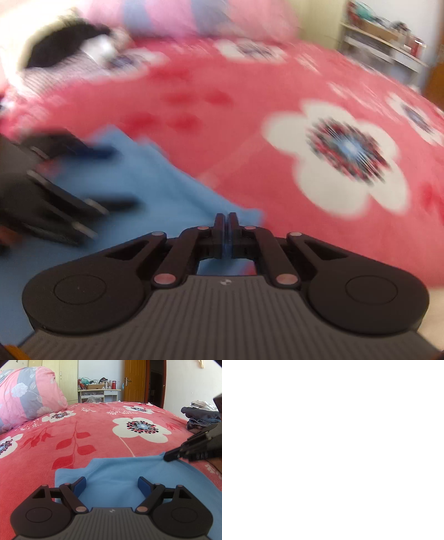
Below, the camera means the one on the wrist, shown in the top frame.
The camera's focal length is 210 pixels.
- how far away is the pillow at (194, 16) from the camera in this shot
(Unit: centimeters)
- ~58.4 centimeters.
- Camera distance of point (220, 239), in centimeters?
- ~9.4 centimeters.
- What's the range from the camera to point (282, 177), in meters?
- ~0.221 meters.
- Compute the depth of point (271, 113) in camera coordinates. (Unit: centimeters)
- ~31.7 centimeters.
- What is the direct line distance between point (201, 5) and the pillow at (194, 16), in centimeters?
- ~5.2 centimeters.
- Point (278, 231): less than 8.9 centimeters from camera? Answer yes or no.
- No.
